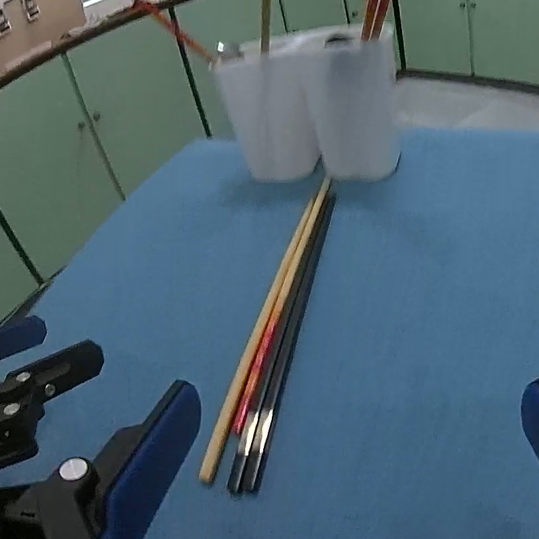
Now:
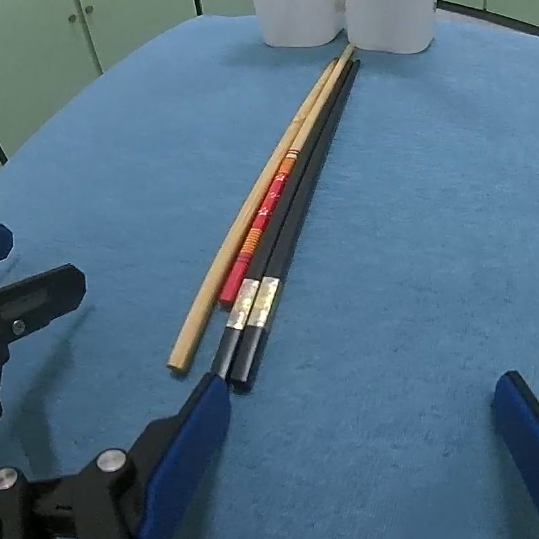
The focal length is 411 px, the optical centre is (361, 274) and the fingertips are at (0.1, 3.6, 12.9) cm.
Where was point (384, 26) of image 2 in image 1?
[353, 155]
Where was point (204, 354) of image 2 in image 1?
[223, 470]
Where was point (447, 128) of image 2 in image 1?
[419, 252]
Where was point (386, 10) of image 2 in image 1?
[353, 140]
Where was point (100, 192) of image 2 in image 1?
[126, 334]
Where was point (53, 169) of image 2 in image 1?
[82, 307]
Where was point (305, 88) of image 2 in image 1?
[289, 230]
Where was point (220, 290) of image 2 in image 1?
[232, 422]
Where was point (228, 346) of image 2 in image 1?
[239, 464]
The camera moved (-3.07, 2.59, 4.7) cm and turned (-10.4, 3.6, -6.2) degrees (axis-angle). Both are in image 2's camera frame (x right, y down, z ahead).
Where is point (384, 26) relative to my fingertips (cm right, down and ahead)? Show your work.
Same point in image 1: (353, 155)
Lens distortion: too large to triangulate
Estimated depth ~ 26.6 cm
Right of the camera ~ 1.7 cm
Down from the camera ~ -18.6 cm
From the fingertips = (right, down, depth) - fingertips = (1.7, -18.6, 26.6) - (0.1, 3.6, 12.9) = (1.6, -22.2, 13.7) cm
Between the fingers? no
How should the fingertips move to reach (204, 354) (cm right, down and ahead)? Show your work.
Same point in image 1: (223, 470)
Lens distortion: too large to triangulate
Estimated depth ~ 13.6 cm
Right of the camera ~ -5.6 cm
Down from the camera ~ 2.8 cm
From the fingertips = (right, down, depth) - fingertips = (-5.6, 2.8, 13.6) - (0.1, 3.6, 12.9) = (-5.7, -0.8, 0.7) cm
Between the fingers? no
